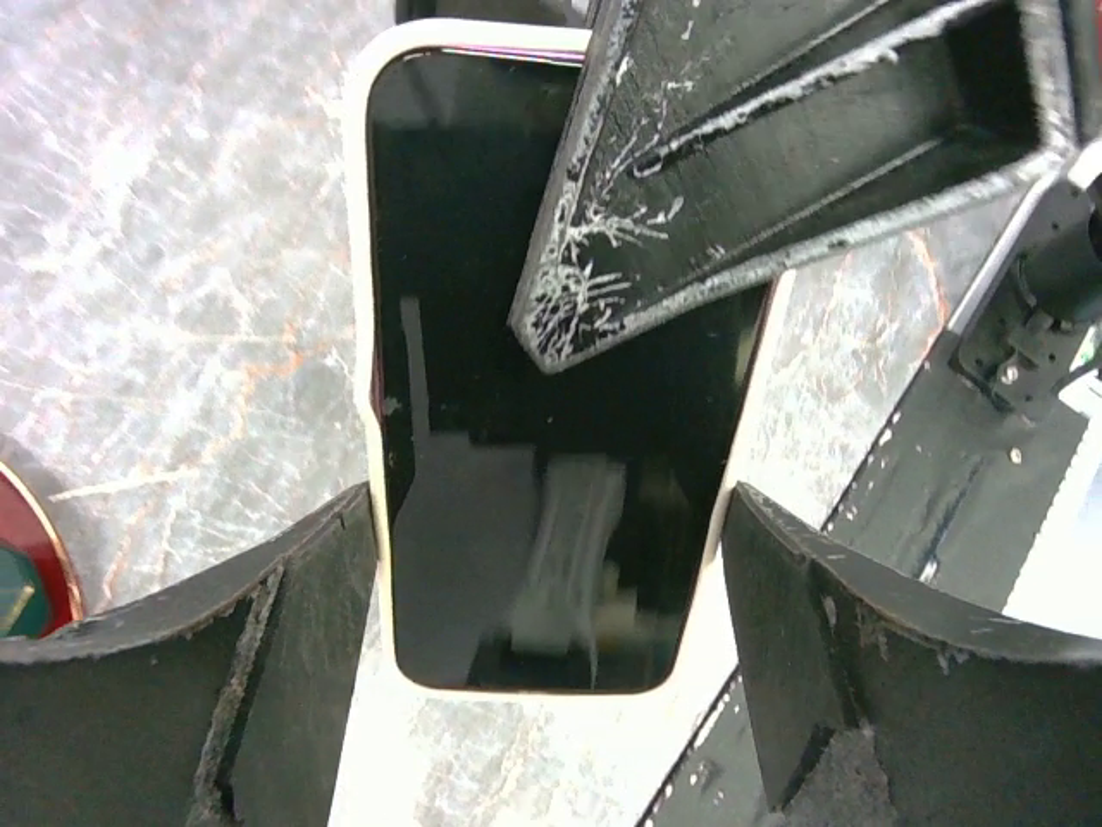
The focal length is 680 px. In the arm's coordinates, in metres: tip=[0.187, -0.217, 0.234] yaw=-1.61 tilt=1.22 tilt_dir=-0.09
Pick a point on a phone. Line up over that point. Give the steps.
Phone: pixel (548, 500)
Where the gripper would land: (553, 500)
Error right in the picture: about -0.003 m
Error up in the picture: about -0.003 m
Picture right, in the arm's axes = (cos(yaw), sin(yaw)) = (cos(-1.61), sin(-1.61)) = (-0.039, -0.999)
Picture up, in the arm's axes = (-sin(yaw), cos(yaw)) = (0.999, -0.039)
Move = error right * picture right + error up * picture up = -0.003 * (-0.039, -0.999) + (-0.003) * (0.999, -0.039) = (-0.003, 0.003) m
New position = tip + move = (0.187, -0.217) + (-0.003, 0.003) = (0.184, -0.214) m
Distance to move = sqrt((-0.003)^2 + 0.003^2) = 0.004 m
Lined up before moving (within 0.02 m)? 0.004 < 0.02, so yes
